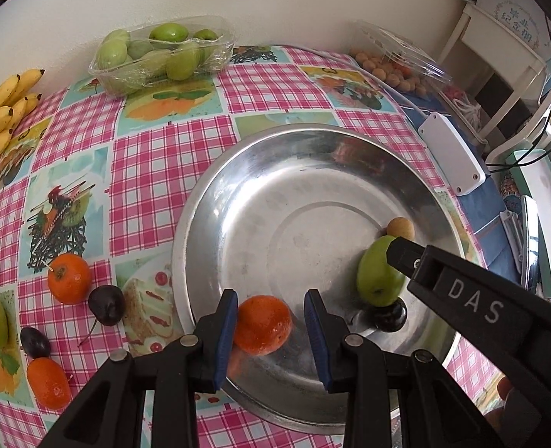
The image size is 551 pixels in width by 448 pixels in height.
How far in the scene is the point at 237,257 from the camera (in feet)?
0.544

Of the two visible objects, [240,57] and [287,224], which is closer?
[287,224]

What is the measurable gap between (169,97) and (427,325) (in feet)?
1.147

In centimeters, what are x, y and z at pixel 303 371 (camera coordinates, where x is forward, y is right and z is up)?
(13.9, 2.0, -10.0)

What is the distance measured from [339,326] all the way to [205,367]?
0.178ft

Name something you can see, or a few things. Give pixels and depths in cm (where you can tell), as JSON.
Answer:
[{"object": "pale wall", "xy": [270, 0]}, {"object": "white box", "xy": [452, 156], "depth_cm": 24.3}, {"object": "bench", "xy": [507, 42]}, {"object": "orange", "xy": [261, 325], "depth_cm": 12.1}, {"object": "plum", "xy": [34, 341]}, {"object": "wide steel bowl", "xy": [232, 186], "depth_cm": 17.0}]

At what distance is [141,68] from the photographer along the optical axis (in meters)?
0.191

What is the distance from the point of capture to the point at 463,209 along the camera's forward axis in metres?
0.241

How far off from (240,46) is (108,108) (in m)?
0.232

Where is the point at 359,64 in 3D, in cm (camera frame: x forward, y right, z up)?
(34.8, 15.6, 29.7)

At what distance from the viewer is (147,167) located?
0.604 ft

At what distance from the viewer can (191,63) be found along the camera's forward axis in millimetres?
221

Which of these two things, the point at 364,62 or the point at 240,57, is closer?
the point at 240,57

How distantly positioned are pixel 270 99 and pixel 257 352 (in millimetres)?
249

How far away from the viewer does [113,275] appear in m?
0.143

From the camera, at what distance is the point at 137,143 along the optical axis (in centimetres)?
19.3

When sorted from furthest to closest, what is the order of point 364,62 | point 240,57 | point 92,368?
1. point 364,62
2. point 240,57
3. point 92,368

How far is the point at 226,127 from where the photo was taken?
217 mm
